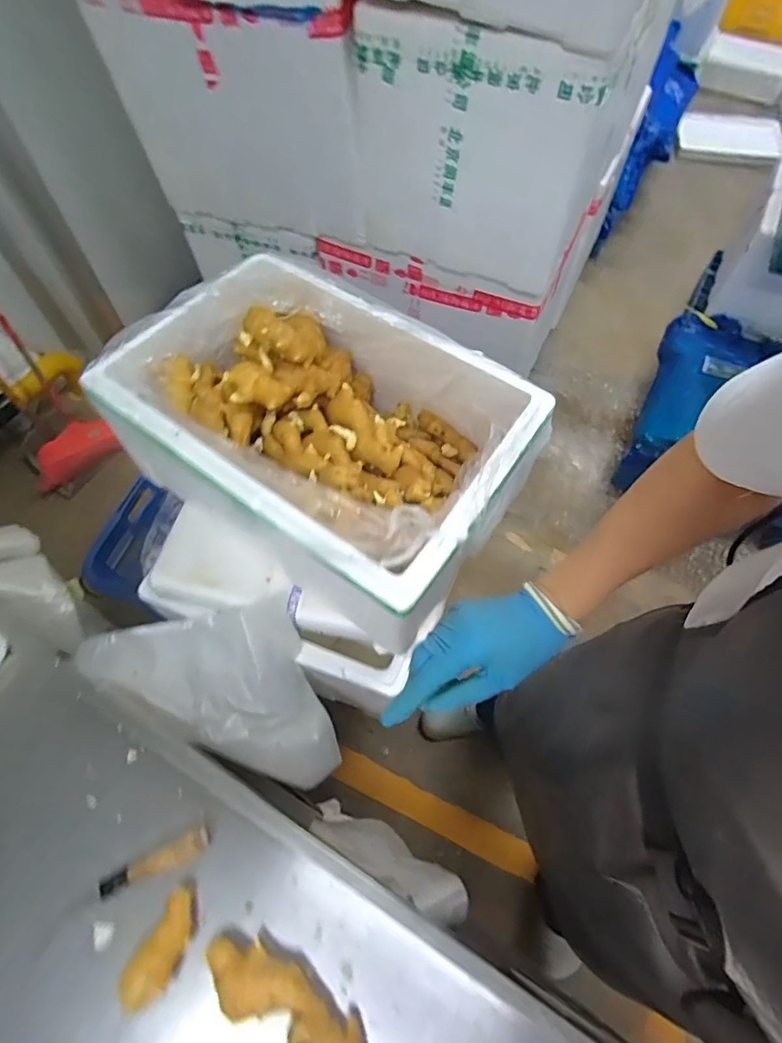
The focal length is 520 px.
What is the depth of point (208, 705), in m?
0.703
